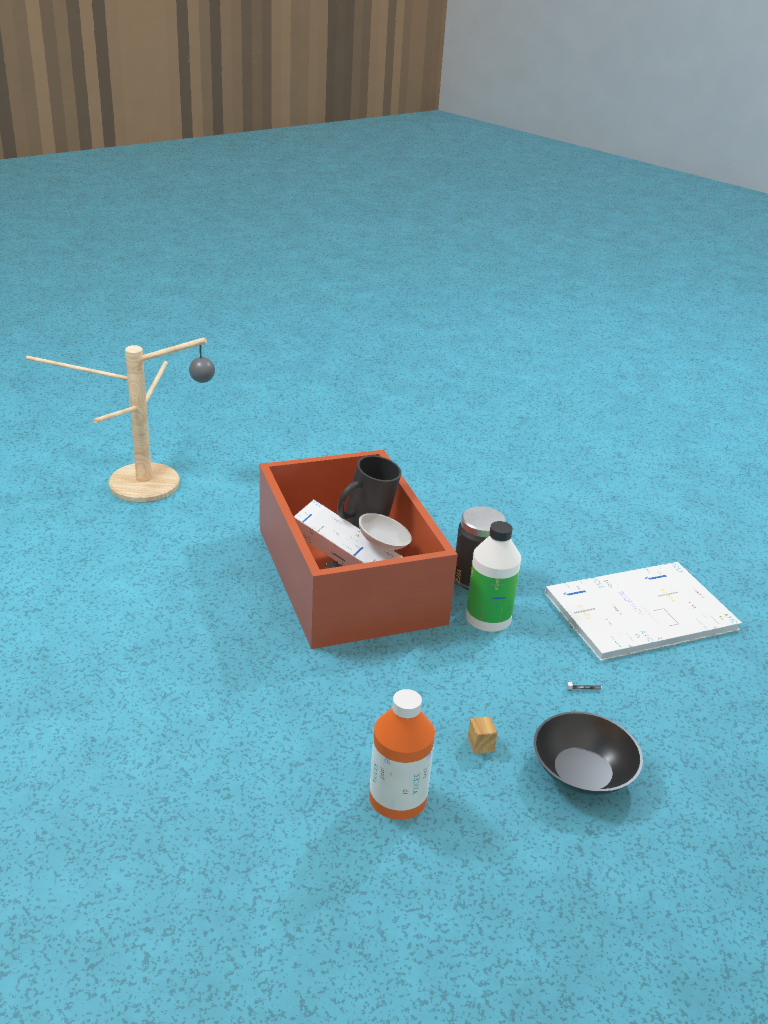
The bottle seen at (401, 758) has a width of 64 mm.
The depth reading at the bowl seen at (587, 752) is 1193 mm.
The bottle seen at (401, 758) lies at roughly 1045 mm from the camera.
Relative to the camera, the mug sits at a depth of 1410 mm.
